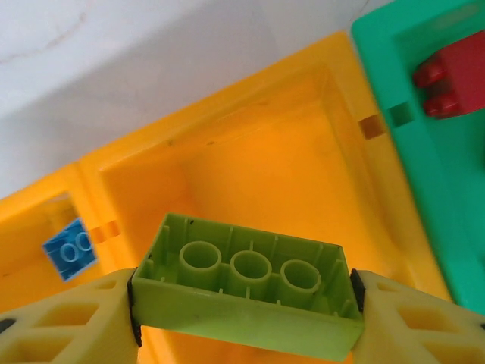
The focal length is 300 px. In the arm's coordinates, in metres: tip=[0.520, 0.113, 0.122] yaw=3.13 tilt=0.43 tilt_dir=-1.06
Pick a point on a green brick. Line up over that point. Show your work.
Green brick: pixel (242, 296)
Going straight down, the gripper lands at: (245, 288)
Offset right in the image ≈ 0.002 m
Offset up in the image ≈ 0.004 m
Image right, in the arm's axes = (cos(yaw), sin(yaw)) = (cos(3.13), sin(3.13)) = (-1.000, 0.012)
Image up, in the arm's axes = (-sin(yaw), cos(yaw)) = (-0.012, -1.000)
Move = offset right × image right + offset up × image up = 0.002 × (-1.000, 0.012) + 0.004 × (-0.012, -1.000) = (-0.002, -0.004) m
Goal = tip + move = (0.520, 0.113) + (-0.002, -0.004) = (0.518, 0.109) m
Length of the move = √((-0.002)² + (-0.004)²) = 0.004 m
Lined up before the move (within 0.02 m)? 0.004 < 0.02, so yes
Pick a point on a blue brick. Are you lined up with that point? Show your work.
Blue brick: pixel (70, 250)
Going straight down, the gripper lands at: (245, 288)
Offset right in the image ≈ -0.142 m
Offset up in the image ≈ -0.024 m (as if seen from straight overhead; perspective puts the point's pixel above the landing spot)
Image right, in the arm's axes = (cos(yaw), sin(yaw)) = (cos(3.13), sin(3.13)) = (-1.000, 0.012)
Image up, in the arm's axes = (-sin(yaw), cos(yaw)) = (-0.012, -1.000)
Move = offset right × image right + offset up × image up = -0.142 × (-1.000, 0.012) + (-0.024) × (-0.012, -1.000) = (0.142, 0.022) m
Goal = tip + move = (0.520, 0.113) + (0.142, 0.022) = (0.662, 0.135) m
Length of the move = √(0.142² + 0.022²) = 0.144 m
Lined up (within 0.02 m)? 0.144 ≥ 0.02, so no
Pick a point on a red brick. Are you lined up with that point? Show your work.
Red brick: pixel (455, 72)
Going straight down, the gripper lands at: (245, 288)
Offset right in the image ≈ 0.079 m
Offset up in the image ≈ 0.078 m
Image right, in the arm's axes = (cos(yaw), sin(yaw)) = (cos(3.13), sin(3.13)) = (-1.000, 0.012)
Image up, in the arm's axes = (-sin(yaw), cos(yaw)) = (-0.012, -1.000)
Move = offset right × image right + offset up × image up = 0.079 × (-1.000, 0.012) + 0.078 × (-0.012, -1.000) = (-0.080, -0.077) m
Goal = tip + move = (0.520, 0.113) + (-0.080, -0.077) = (0.440, 0.036) m
Length of the move = √((-0.080)² + (-0.077)²) = 0.111 m
Lined up (within 0.02 m)? 0.111 ≥ 0.02, so no
